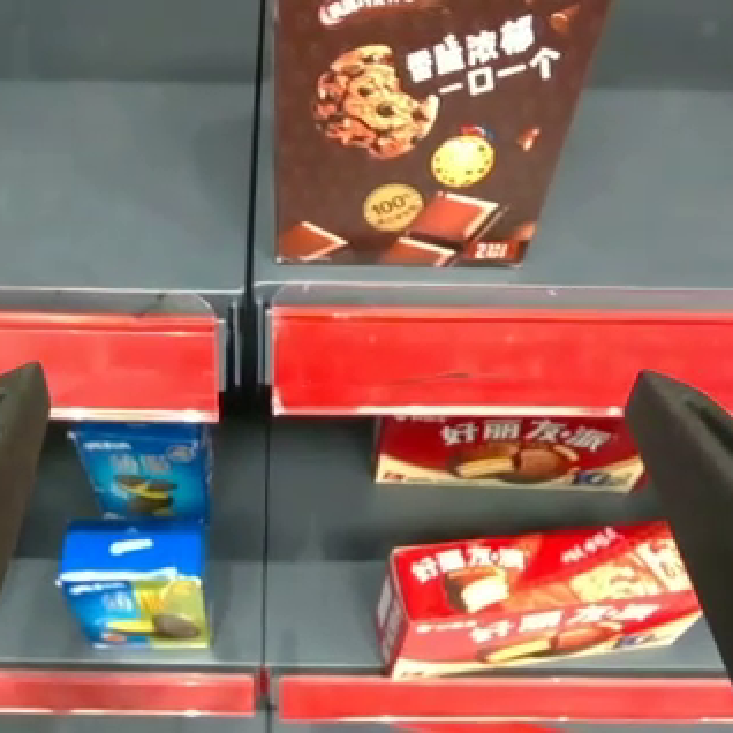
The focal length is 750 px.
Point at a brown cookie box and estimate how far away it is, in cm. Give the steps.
Position in the image: (427, 84)
Endpoints: (277, 133), (563, 133)
Size in the image = 563 - 277 = 286 px
Actual size ≈ 9.1 cm
Distance = focal length × actual size / size in the image = 750 × 9.1 / 286 = 23.9 cm
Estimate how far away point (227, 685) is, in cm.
60.0
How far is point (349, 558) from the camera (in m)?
0.65
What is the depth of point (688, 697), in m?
0.61
